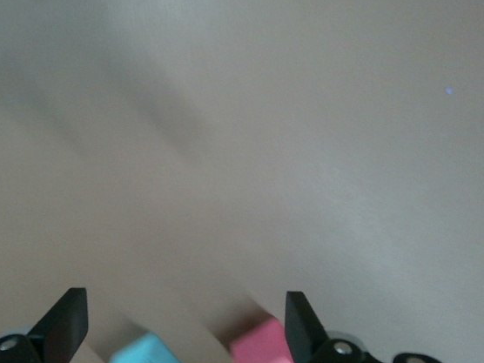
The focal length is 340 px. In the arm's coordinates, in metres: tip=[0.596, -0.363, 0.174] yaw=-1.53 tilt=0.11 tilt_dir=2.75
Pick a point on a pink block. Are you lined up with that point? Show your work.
Pink block: pixel (262, 359)
Spot straight below the gripper: (205, 210)
Gap right in the picture ≈ 0.053 m
Gap up in the picture ≈ -0.133 m
Picture right, in the arm's axes = (cos(yaw), sin(yaw)) = (cos(-1.53), sin(-1.53)) = (0.041, -0.999)
Picture up, in the arm's axes = (-sin(yaw), cos(yaw)) = (0.999, 0.041)
Move = gap right × picture right + gap up × picture up = 0.053 × (0.041, -0.999) + (-0.133) × (0.999, 0.041) = (-0.131, -0.058) m
New position = tip + move = (0.596, -0.363) + (-0.131, -0.058) = (0.465, -0.421) m
Distance to move = √((-0.131)² + (-0.058)²) = 0.143 m
Lined up (within 0.02 m)? 0.143 ≥ 0.02, so no
